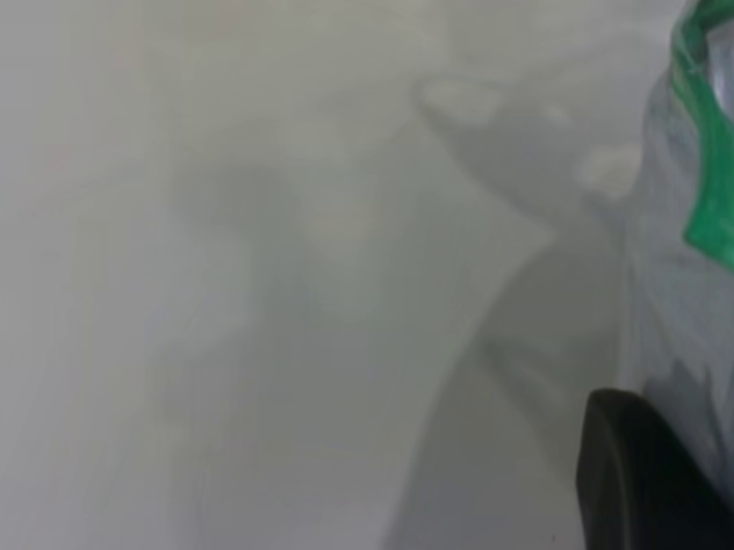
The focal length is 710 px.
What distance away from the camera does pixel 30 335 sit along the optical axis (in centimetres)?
29.2

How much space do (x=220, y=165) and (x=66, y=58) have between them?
4.00 inches

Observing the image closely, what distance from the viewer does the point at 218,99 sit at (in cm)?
35.4

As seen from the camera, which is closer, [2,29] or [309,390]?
[309,390]

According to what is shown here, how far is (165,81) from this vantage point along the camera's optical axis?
35.8 centimetres

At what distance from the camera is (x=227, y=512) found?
0.862ft

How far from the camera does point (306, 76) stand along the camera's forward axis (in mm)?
362

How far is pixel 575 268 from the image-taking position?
1.024ft

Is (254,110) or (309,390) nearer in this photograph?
(309,390)

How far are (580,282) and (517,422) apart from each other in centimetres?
7.1

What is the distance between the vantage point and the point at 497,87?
360 mm

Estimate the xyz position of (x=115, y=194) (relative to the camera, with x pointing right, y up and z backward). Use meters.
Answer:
(-0.114, 0.037, -0.326)

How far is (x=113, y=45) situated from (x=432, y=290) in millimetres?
208

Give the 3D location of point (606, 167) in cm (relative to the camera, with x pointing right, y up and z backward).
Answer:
(11.3, 5.1, -33.8)

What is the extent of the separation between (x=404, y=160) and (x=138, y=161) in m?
0.124

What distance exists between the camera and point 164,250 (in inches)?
12.36

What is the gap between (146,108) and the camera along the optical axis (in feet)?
1.147

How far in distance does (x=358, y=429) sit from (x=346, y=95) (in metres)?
0.170

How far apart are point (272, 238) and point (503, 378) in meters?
0.118

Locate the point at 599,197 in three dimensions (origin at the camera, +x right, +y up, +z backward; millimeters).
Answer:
(108, 36, -330)
